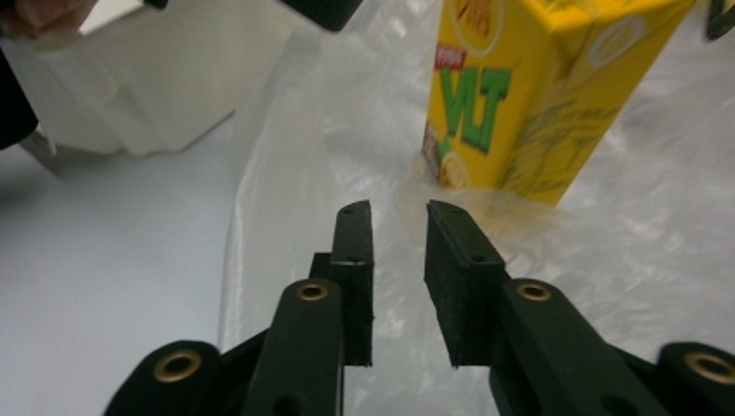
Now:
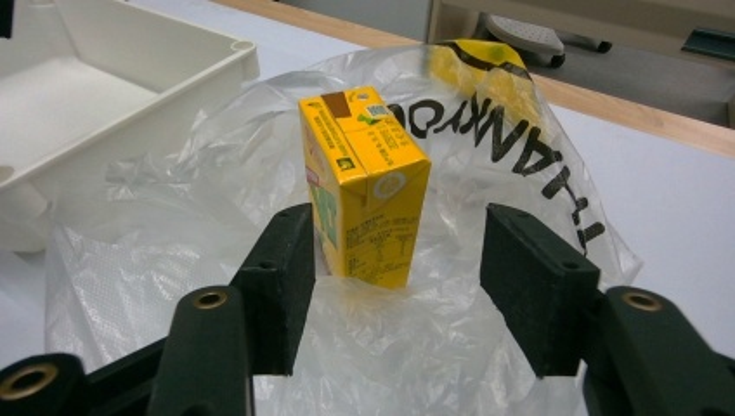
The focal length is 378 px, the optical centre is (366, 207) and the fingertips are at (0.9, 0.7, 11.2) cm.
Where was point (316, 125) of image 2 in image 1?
out of view
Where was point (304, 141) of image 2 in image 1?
[446, 4]
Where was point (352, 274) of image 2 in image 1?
[503, 188]
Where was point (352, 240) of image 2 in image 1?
[525, 135]
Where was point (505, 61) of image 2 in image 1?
out of view
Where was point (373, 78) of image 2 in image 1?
out of view
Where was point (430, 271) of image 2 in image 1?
[583, 198]
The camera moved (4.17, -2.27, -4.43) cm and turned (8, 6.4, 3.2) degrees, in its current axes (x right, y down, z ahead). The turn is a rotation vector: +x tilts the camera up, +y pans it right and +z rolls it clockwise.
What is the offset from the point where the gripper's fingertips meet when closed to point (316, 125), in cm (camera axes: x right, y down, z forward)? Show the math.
In image 1: out of view, so can't triangulate
Depth ≈ 16.6 cm
Right of the camera = (x − centre x) × depth ÷ focal length = (316 − 366) × 16.6 ÷ 378 = -2.2 cm
Down from the camera = (y − centre y) × depth ÷ focal length = (125 − 207) × 16.6 ÷ 378 = -3.6 cm
From the fingertips = (right, down, depth) − fingertips = (-2.2, -3.6, 16.6) − (0.9, 0.7, 11.2) = (-3.1, -4.3, 5.4) cm
Would the fingertips close on that exact spot? no
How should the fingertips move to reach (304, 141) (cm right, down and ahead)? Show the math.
In image 1: (446, 4)
Lens distortion: small
With the camera's turn undone = (446, 4) rotated by (-8, -6.4, -3.2) degrees = (390, 67)
Shift in x = 390 − 304 = 86 px
Pixels from centre = 390 − 366 = 24 px
Depth = (focal length × move right − pixels from centre × move ahead) ÷ shift = (378 × 4.17 − 24 × (-4.43)) ÷ 86 = (1576.26 − (-106.32)) ÷ 86 = 1682.58 ÷ 86 = 19.6 cm
Right of the camera = (x − centre x) × depth ÷ focal length = (304 − 366) × 19.6 ÷ 378 = -3.2 cm
Down from the camera = (y − centre y) × depth ÷ focal length = (141 − 207) × 19.6 ÷ 378 = -3.4 cm
From the fingertips = (right, down, depth) − fingertips = (-3.2, -3.4, 19.6) − (0.9, 0.7, 11.2) = (-4.1, -4.1, 8.4) cm
Would the fingertips close on that exact spot? no
